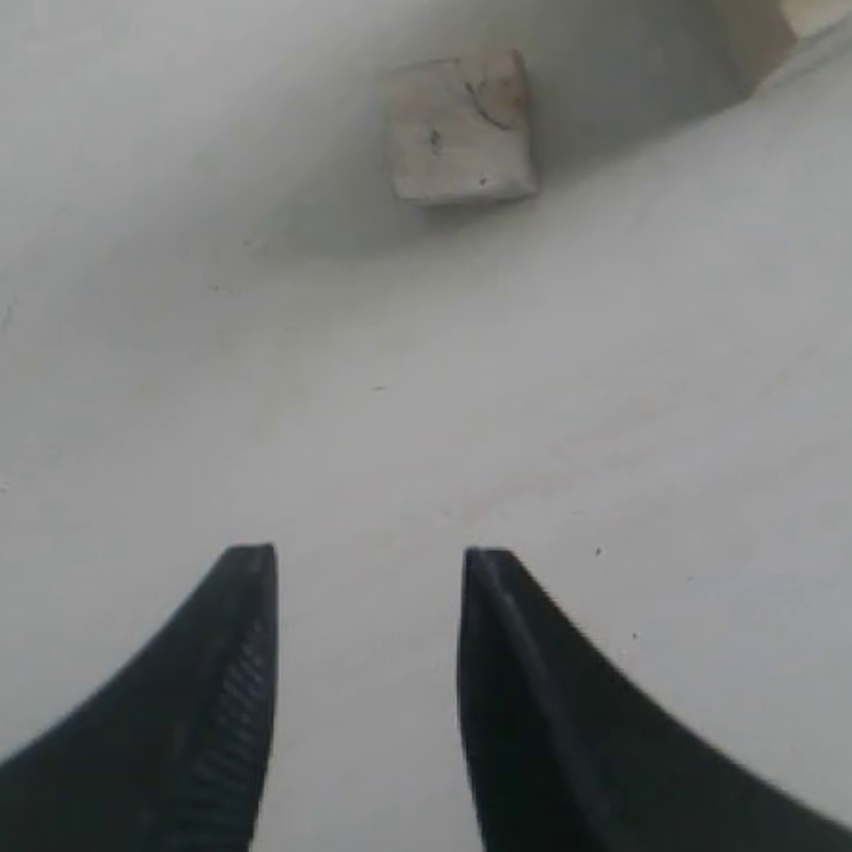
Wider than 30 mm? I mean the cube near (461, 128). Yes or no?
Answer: Yes
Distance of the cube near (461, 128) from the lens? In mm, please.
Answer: 267
